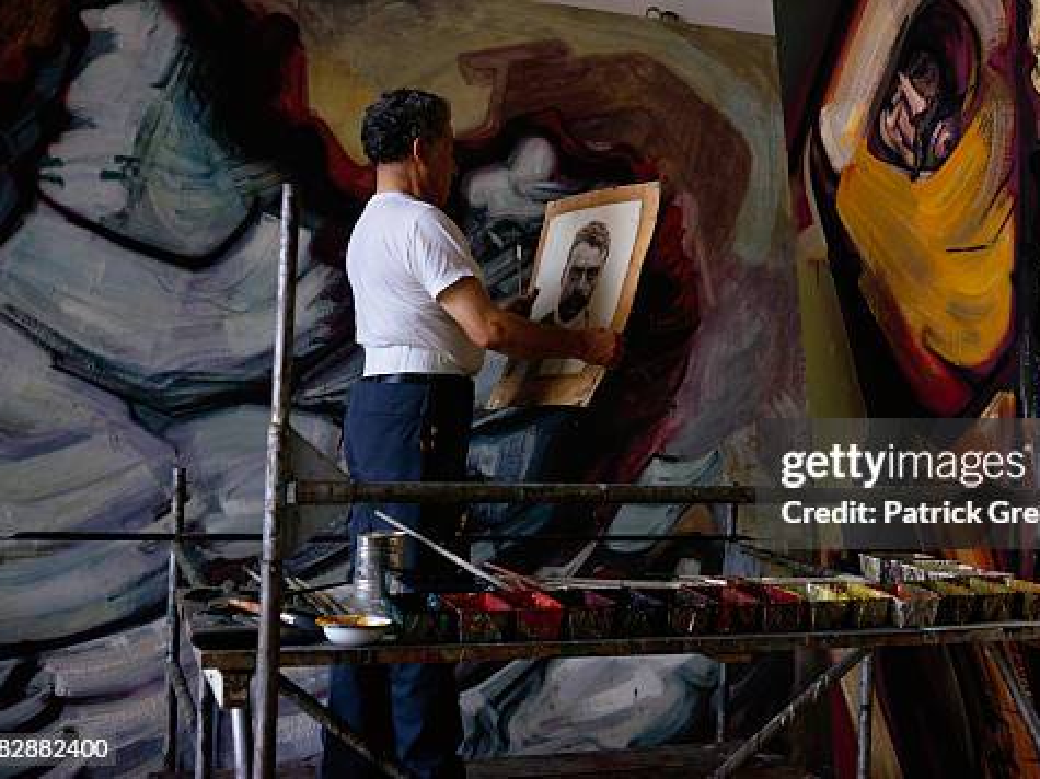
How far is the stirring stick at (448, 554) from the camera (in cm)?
229.3
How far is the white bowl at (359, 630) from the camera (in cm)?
195.1
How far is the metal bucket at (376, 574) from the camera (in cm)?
229.5
